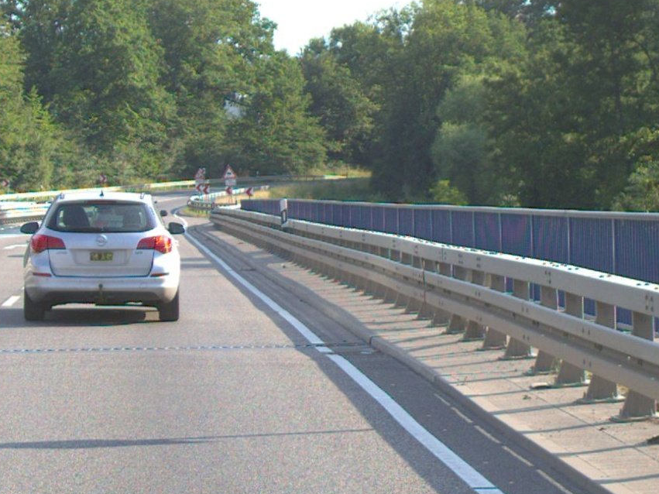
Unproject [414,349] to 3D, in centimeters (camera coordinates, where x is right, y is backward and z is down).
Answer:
(77, -2413, 92)

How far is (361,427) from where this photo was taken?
55.5 feet

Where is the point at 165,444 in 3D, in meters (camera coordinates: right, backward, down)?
(-0.96, -15.55, 1.15)

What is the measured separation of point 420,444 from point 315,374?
547cm

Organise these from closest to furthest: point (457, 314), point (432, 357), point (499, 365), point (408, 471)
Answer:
point (408, 471)
point (499, 365)
point (432, 357)
point (457, 314)

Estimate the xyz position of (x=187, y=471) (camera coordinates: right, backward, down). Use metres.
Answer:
(-0.76, -14.17, 1.19)

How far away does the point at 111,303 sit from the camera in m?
29.6

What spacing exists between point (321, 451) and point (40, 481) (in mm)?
2258

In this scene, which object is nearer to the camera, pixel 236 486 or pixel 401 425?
pixel 236 486

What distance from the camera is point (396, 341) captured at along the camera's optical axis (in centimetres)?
2569

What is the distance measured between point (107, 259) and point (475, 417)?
454 inches

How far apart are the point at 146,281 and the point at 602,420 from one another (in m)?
12.6

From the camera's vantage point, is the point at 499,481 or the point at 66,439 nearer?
the point at 499,481

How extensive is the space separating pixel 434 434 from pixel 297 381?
3997 mm

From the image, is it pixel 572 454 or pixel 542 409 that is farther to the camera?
pixel 542 409

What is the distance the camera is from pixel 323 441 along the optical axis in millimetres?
16042

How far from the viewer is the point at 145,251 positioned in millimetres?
28588

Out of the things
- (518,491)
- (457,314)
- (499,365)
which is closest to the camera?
(518,491)

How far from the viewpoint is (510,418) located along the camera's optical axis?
17.2 metres

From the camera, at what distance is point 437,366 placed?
22.1 meters

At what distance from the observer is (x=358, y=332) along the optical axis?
2720 cm

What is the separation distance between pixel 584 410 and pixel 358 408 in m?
1.71

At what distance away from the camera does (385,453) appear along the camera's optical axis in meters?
15.3
